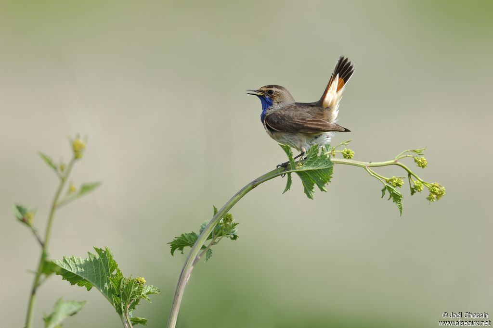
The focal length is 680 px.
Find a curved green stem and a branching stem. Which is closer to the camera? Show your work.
Curved green stem: pixel (240, 196), depth ≈ 68.9 cm
Branching stem: pixel (45, 245), depth ≈ 54.6 cm
Comparison: 54.6 < 68.9
Closer: branching stem
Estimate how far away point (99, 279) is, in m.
0.72
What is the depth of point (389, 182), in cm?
77.7
